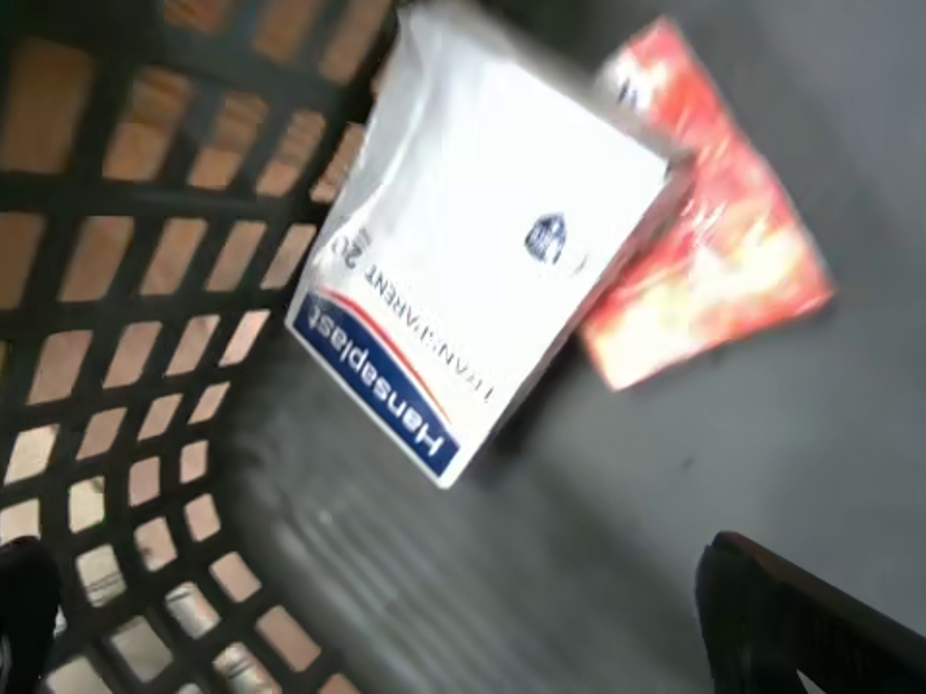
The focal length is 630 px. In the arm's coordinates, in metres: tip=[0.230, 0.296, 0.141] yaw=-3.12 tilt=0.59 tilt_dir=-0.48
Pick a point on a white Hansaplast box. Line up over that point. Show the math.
White Hansaplast box: at (487, 272)
Spot straight below the gripper: (570, 396)
Gap right in the image ≈ -0.018 m
Gap up in the image ≈ 0.039 m
Image right, in the arm's axes = (cos(yaw), sin(yaw)) = (cos(-3.12), sin(-3.12)) = (-1.000, -0.022)
Image up, in the arm's axes = (-sin(yaw), cos(yaw)) = (0.022, -1.000)
Move = gap right * image right + gap up * image up = -0.018 * (-1.000, -0.022) + 0.039 * (0.022, -1.000) = (0.019, -0.039) m
Goal = tip + move = (0.230, 0.296) + (0.019, -0.039) = (0.249, 0.257) m
Length of the move = sqrt(0.019^2 + (-0.039)^2) = 0.043 m
Lined up before moving (within 0.02 m)? 0.043 >= 0.02, so no
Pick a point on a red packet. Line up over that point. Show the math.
Red packet: at (708, 214)
Spot straight below the gripper: (570, 396)
Gap right in the image ≈ 0.034 m
Gap up in the image ≈ 0.055 m
Image right, in the arm's axes = (cos(yaw), sin(yaw)) = (cos(-3.12), sin(-3.12)) = (-1.000, -0.022)
Image up, in the arm's axes = (-sin(yaw), cos(yaw)) = (0.022, -1.000)
Move = gap right * image right + gap up * image up = 0.034 * (-1.000, -0.022) + 0.055 * (0.022, -1.000) = (-0.033, -0.056) m
Goal = tip + move = (0.230, 0.296) + (-0.033, -0.056) = (0.197, 0.240) m
Length of the move = sqrt((-0.033)^2 + (-0.056)^2) = 0.065 m
Lined up before moving (within 0.02 m)? 0.065 >= 0.02, so no
